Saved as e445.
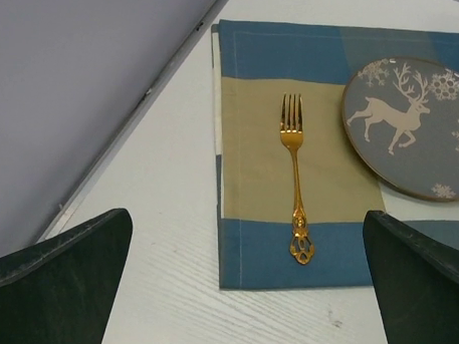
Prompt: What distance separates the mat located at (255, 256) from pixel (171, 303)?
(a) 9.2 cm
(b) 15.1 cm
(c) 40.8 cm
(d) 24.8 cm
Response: (a)

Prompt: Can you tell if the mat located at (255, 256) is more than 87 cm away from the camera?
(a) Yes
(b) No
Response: (b)

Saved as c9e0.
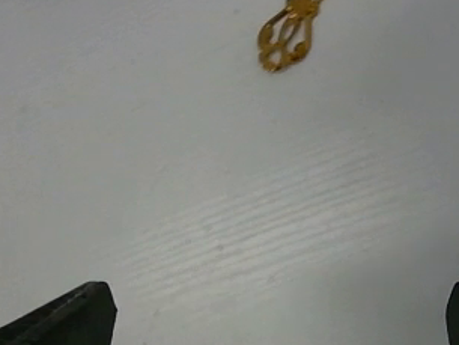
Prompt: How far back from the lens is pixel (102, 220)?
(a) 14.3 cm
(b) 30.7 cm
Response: (b)

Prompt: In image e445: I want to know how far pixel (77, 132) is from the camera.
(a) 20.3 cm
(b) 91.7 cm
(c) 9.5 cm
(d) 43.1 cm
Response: (d)

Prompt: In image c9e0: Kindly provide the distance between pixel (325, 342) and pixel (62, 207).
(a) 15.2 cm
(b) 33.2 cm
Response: (a)

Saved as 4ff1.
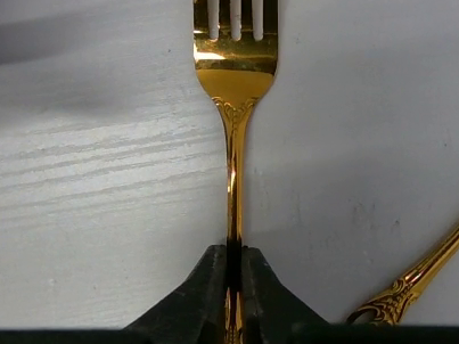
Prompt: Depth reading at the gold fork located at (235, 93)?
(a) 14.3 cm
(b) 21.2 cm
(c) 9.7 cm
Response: (a)

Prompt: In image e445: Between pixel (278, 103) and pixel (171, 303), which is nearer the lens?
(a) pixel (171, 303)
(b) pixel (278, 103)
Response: (a)

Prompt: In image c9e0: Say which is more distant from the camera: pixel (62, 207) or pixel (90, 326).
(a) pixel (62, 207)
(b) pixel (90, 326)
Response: (a)

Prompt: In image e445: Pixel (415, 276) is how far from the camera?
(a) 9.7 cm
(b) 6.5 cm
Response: (a)

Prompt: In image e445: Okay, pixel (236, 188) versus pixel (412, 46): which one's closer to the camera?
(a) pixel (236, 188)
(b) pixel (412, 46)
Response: (a)

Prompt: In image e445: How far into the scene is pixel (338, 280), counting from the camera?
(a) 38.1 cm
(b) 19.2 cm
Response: (a)

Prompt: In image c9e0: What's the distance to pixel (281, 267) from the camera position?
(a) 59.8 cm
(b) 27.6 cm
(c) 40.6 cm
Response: (b)

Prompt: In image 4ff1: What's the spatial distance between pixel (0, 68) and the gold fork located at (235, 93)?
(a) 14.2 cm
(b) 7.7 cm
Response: (b)

